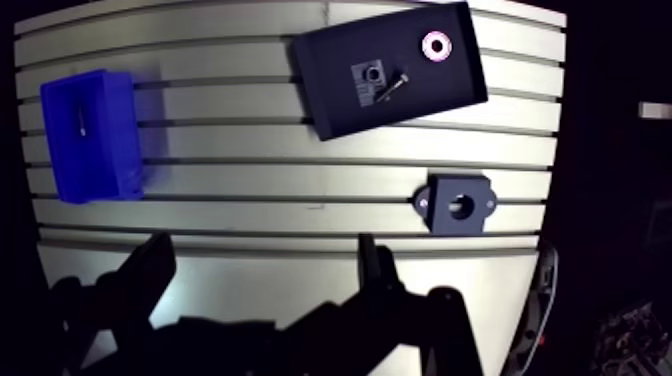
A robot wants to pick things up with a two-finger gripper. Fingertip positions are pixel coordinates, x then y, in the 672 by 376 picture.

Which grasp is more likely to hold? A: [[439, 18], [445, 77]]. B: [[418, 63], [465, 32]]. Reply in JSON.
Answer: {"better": "A", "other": "blocked"}

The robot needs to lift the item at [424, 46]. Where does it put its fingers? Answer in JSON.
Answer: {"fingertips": [[428, 25], [437, 70]]}

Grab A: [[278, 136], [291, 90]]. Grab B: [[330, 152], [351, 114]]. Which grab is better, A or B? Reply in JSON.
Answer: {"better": "B", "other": "misses"}

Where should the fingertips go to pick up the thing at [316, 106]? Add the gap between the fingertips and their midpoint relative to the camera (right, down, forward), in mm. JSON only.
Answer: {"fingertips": [[330, 148], [346, 117]], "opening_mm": 42, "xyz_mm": [7, -76, 447]}

